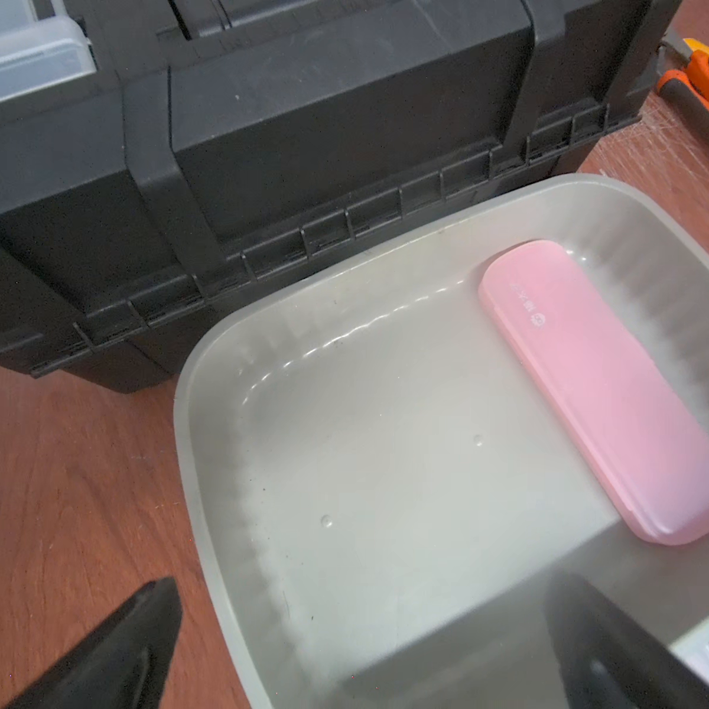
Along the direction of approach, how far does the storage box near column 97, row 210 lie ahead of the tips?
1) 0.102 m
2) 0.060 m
1)
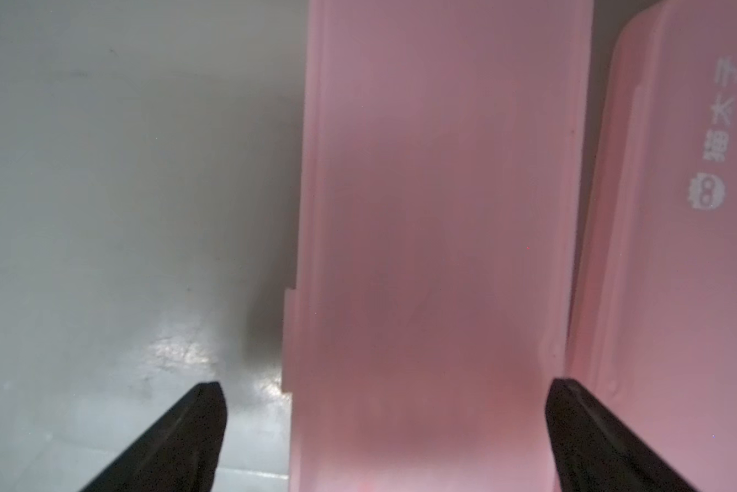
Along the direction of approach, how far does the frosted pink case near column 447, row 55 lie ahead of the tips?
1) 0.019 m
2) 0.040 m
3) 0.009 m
2)
